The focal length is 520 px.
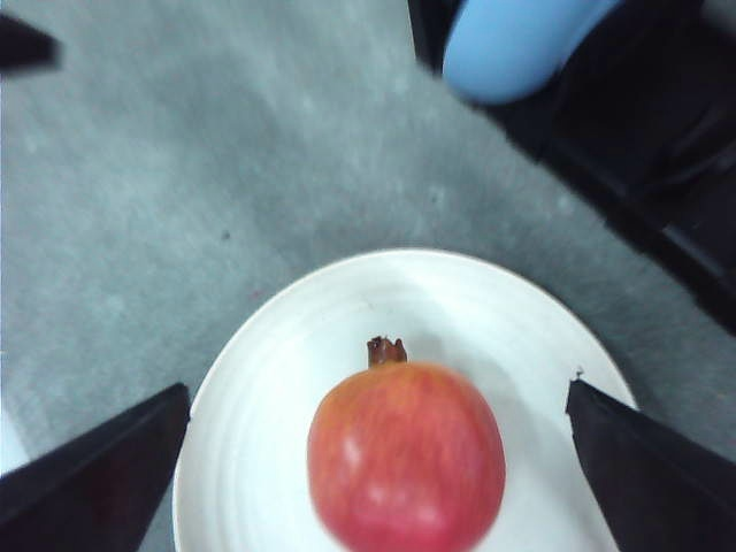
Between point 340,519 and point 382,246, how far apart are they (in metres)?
0.14

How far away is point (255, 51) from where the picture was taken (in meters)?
0.34

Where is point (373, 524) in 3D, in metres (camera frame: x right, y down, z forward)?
(-0.002, 0.079, 0.165)

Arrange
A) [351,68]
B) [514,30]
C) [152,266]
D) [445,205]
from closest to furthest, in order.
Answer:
[514,30], [445,205], [152,266], [351,68]

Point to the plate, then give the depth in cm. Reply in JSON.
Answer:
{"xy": [289, 334], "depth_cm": 25.7}

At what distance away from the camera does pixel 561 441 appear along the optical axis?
23.2 cm

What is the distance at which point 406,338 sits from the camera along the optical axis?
0.26 metres

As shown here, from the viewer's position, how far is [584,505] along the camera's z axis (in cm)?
22.0

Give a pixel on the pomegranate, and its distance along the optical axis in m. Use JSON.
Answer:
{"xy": [405, 461], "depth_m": 0.167}

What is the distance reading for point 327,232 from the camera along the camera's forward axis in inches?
11.33

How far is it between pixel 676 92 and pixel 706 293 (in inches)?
4.10

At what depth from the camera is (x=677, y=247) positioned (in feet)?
0.76

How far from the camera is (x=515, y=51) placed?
19.0cm

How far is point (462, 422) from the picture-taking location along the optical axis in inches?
7.02

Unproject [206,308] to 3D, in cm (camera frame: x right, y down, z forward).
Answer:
(-9.4, 1.9, 28.6)

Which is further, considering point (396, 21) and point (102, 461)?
point (396, 21)

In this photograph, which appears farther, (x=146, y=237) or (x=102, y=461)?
(x=146, y=237)

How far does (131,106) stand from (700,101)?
0.33 meters

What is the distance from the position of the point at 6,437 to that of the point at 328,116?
25.2 cm
